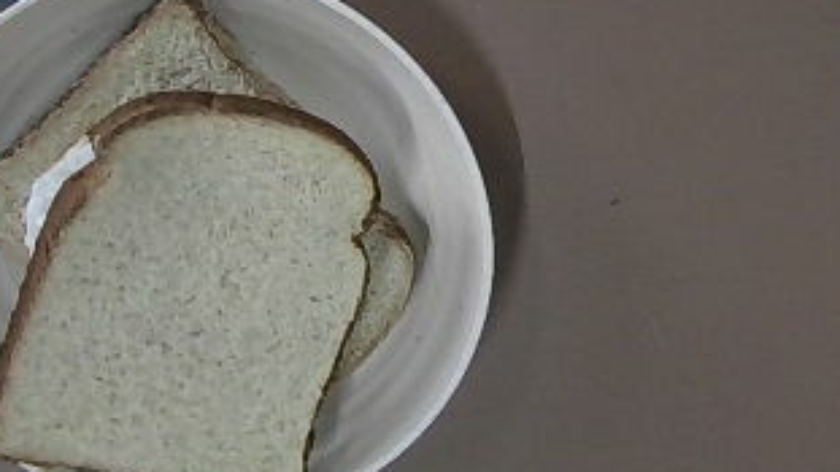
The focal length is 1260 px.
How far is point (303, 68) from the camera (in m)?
0.424
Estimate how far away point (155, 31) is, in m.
0.403
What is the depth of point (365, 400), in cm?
44.4
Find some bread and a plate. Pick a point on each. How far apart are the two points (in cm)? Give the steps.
Bread: at (195, 281), depth ≈ 39.9 cm
Plate: at (320, 47), depth ≈ 41.4 cm
Difference across the image ≈ 8.4 cm
Depth difference = 41.4 - 39.9 = 1.5 cm
Distance = √(difference across the image² + depth difference²) = √(8.4² + 1.5²) = 8.5 cm
